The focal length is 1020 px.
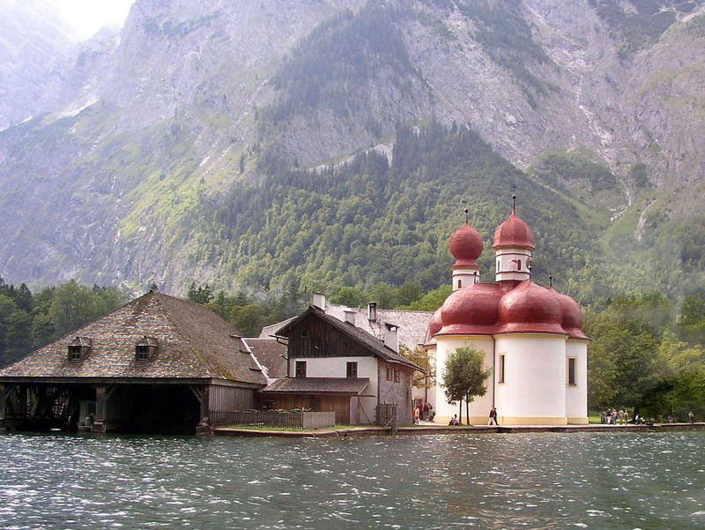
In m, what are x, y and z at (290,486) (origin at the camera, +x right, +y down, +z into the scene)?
(-1.95, 6.94, 32.09)

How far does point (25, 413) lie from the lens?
6291cm

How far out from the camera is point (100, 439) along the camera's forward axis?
170 ft

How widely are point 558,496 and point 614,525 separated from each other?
16.4 ft

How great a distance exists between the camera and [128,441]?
5100 centimetres

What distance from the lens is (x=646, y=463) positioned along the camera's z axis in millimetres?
43656

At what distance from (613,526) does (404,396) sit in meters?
48.8

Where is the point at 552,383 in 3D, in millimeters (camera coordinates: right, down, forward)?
(14922, 8828, 76500)

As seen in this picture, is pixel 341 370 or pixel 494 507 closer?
pixel 494 507

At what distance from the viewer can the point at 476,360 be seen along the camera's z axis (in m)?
73.9

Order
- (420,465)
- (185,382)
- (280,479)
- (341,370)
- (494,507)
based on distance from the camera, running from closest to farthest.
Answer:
(494,507), (280,479), (420,465), (185,382), (341,370)

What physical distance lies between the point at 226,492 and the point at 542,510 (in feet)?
30.3

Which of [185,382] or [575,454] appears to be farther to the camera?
[185,382]

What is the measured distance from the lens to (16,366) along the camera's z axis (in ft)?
195

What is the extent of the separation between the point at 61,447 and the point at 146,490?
55.9 ft

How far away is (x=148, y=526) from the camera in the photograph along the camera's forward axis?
24406 millimetres

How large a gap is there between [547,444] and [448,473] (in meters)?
19.2

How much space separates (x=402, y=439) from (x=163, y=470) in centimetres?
2391

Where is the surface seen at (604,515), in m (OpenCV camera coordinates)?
(6.71, 6.68, 27.30)

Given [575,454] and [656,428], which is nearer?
[575,454]

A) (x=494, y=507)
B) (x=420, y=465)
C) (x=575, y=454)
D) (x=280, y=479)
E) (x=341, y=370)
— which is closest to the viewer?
(x=494, y=507)

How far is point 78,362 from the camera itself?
5834cm

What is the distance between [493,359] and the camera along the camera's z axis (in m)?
79.9
